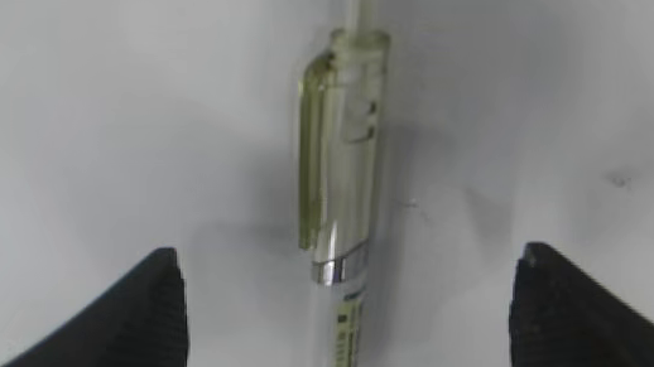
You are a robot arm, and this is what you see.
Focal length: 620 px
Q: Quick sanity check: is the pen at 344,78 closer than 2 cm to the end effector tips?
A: no
